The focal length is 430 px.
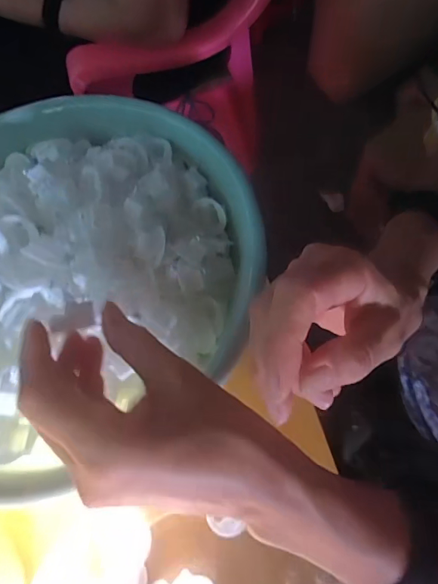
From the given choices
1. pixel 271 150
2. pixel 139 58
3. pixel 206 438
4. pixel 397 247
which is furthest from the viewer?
pixel 271 150

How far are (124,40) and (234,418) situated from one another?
52.4 cm

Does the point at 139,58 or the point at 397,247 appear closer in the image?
the point at 397,247

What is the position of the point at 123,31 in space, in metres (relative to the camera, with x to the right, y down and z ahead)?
(-0.123, -0.342, 0.516)

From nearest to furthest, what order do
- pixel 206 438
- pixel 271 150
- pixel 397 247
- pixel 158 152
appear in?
pixel 206 438
pixel 397 247
pixel 158 152
pixel 271 150

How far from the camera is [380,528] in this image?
8.91 inches

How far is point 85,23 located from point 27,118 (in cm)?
24.4

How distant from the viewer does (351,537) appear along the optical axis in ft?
0.731

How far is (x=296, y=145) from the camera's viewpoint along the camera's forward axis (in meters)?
0.940

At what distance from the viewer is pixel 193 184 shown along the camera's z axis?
351 mm

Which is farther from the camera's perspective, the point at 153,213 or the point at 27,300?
the point at 153,213

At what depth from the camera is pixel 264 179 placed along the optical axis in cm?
95.0

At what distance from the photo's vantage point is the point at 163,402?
0.213 metres

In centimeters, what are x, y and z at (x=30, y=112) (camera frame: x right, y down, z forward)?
(-16.7, -16.4, 37.6)

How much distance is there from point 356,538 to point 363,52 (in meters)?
1.007

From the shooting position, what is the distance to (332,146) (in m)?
0.948

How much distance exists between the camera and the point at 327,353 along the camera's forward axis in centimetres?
19.6

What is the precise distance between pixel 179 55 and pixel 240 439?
0.536 m

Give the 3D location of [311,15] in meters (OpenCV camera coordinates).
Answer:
(0.216, -0.651, 0.881)

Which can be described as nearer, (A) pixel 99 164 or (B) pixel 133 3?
(A) pixel 99 164

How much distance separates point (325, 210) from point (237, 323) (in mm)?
682

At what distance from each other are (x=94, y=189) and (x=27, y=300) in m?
0.091

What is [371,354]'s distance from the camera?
0.198 metres
